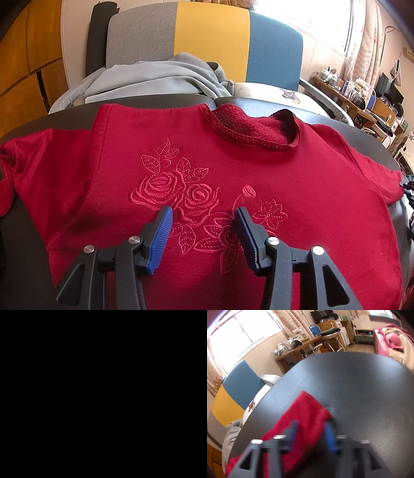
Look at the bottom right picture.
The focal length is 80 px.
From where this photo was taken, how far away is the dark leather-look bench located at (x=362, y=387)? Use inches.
about 5.9 in
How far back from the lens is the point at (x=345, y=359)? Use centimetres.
about 24.4 cm
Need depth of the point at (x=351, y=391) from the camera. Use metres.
about 0.159 m
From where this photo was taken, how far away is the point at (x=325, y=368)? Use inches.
about 10.1 in
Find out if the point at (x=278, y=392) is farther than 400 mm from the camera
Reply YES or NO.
NO
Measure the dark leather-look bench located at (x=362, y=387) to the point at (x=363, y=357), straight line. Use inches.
about 6.0 in
